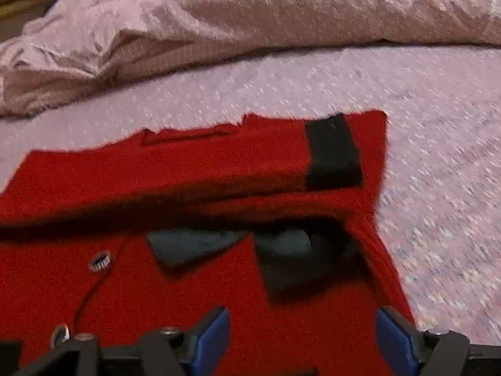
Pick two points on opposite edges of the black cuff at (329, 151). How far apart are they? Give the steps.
True size ≈ 3.8 cm
Endpoints: (309, 154), (358, 149)
Size in pixels = √((358 − 309)² + (154 − 149)²) = 49 px
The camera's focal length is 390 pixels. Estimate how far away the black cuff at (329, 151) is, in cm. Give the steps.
Distance from the camera = focal length × true size / size in pixels = 390 × 3.8 / 49 = 30.2 cm
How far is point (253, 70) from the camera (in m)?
0.634
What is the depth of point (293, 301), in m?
0.224
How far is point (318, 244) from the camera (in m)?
0.251
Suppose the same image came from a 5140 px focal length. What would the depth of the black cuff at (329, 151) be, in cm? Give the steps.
Distance from the camera = focal length × true size / size in pixels = 5140 × 3.8 / 49 = 398.6 cm
